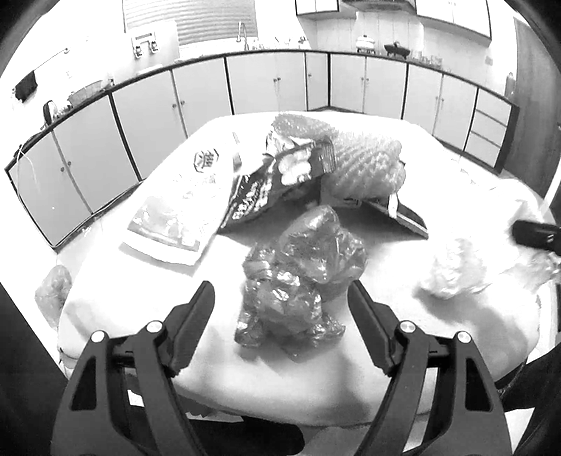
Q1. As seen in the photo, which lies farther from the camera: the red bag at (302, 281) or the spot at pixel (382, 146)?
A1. The spot at pixel (382, 146).

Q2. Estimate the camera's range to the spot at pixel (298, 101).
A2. 196.0 cm.

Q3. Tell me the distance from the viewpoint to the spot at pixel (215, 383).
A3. 11.3 cm.

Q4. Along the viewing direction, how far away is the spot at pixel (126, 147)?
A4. 107.1 cm.

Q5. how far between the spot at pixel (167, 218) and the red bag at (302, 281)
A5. 16.3 cm.

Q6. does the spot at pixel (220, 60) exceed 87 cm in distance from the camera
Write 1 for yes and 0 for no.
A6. 1

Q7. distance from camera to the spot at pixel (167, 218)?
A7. 20.6 cm.

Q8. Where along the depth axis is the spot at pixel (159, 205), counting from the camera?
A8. 21.8 cm.

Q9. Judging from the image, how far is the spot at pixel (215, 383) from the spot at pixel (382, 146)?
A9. 22.2 cm.

